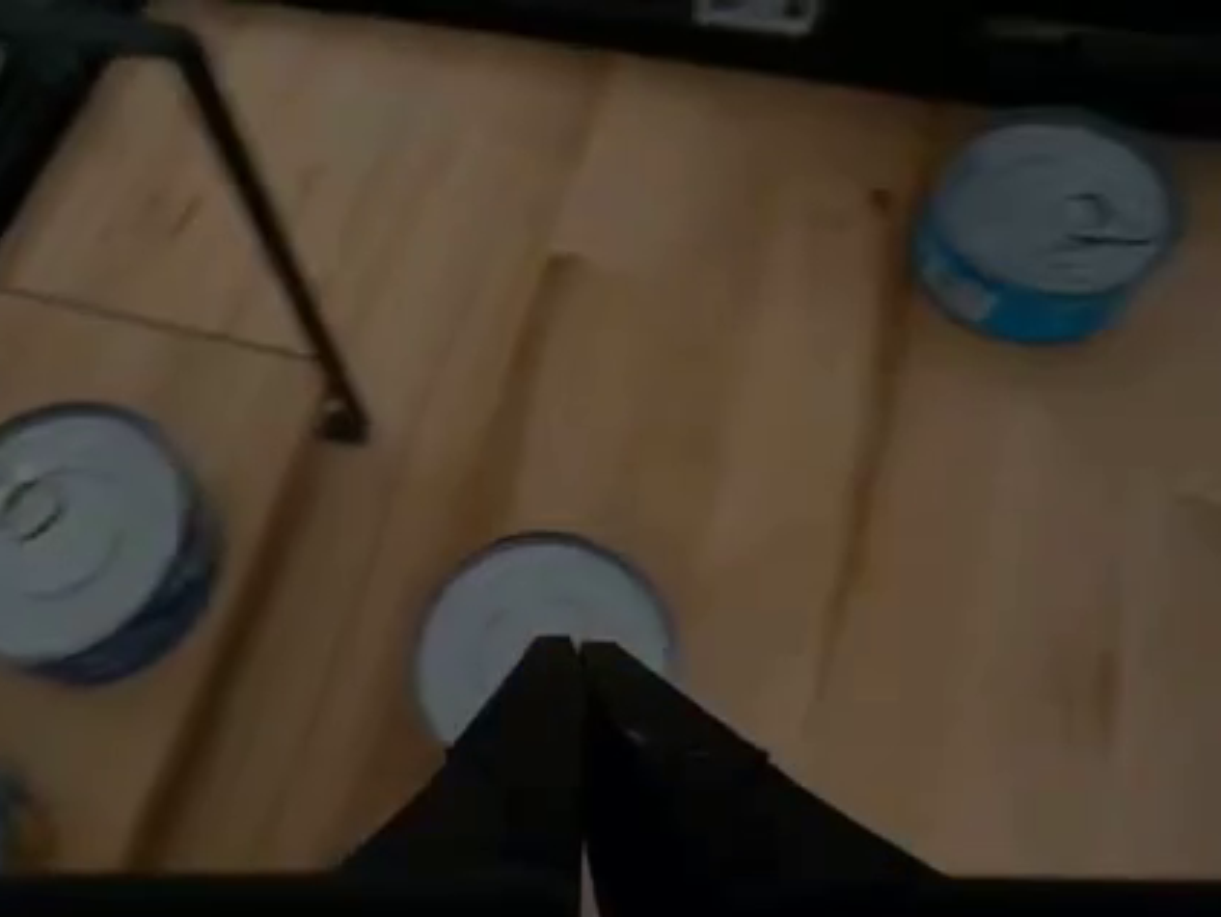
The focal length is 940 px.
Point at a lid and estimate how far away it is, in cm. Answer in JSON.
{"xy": [542, 588], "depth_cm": 30.2}
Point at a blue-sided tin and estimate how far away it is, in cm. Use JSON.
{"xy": [1051, 221], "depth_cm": 33.3}
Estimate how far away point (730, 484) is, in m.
0.343
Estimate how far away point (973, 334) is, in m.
0.355
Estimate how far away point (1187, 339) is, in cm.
34.4
